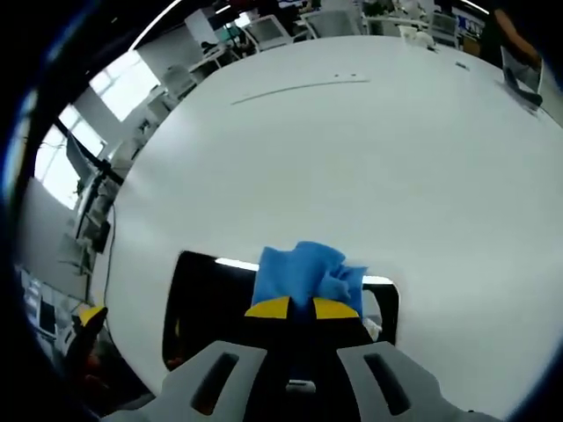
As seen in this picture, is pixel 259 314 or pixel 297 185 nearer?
pixel 259 314

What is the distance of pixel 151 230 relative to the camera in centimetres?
23.9

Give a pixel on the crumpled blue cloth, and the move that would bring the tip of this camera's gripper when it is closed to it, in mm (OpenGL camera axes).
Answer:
[303,268], offset (-5, 22, 14)

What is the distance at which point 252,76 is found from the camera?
1.418ft

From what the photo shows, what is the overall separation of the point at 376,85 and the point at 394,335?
0.35m

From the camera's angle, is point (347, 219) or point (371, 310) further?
point (347, 219)

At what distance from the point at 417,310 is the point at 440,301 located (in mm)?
22

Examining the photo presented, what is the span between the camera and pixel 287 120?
24.7 centimetres

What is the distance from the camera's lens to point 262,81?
1.234ft

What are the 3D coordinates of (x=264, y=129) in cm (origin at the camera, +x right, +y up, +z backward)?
(-4.3, 12.7, -25.3)

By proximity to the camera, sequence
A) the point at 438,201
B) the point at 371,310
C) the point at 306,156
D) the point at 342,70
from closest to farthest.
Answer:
the point at 371,310 < the point at 438,201 < the point at 306,156 < the point at 342,70

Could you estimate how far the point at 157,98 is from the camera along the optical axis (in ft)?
8.74

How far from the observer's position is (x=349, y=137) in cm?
19.6

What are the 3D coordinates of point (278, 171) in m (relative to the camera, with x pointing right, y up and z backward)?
(-0.016, 0.048, -0.202)

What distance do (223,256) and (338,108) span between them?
0.795 ft

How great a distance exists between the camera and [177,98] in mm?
2214

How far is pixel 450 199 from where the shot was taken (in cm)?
12.8

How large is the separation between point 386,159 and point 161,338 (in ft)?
1.10
